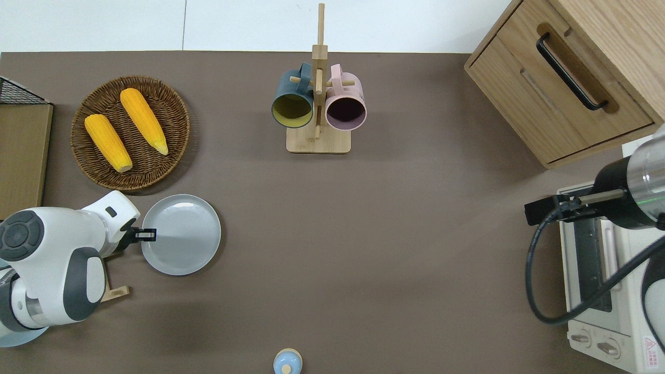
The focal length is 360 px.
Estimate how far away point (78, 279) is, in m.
0.522
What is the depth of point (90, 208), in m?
0.629
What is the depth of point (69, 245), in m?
0.527
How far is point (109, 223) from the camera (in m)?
0.627
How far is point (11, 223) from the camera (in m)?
0.487
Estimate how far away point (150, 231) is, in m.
0.751
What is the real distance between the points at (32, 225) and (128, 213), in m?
0.159
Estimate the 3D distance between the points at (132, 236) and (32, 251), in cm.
23.2
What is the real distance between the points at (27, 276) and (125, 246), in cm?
21.5
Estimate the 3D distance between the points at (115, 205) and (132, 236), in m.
0.098
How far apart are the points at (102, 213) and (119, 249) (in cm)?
9.4
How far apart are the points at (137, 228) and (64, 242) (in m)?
0.256
